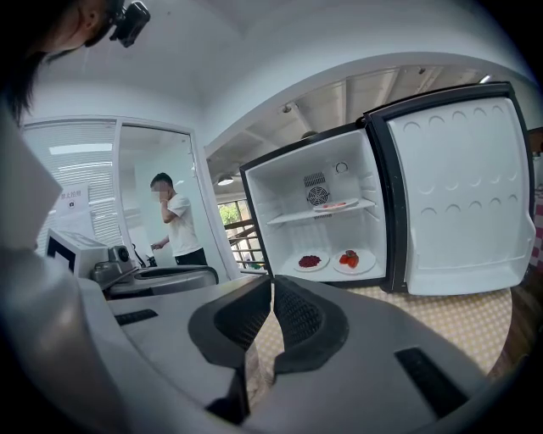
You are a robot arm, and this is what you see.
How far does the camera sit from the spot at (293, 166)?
0.461 meters
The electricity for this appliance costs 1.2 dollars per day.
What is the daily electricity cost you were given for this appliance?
1.2 dollars per day
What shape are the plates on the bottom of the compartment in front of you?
The plates are round.
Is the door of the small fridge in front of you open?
Yes, it is.
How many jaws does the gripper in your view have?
Two jaws.
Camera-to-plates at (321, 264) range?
0.447 meters
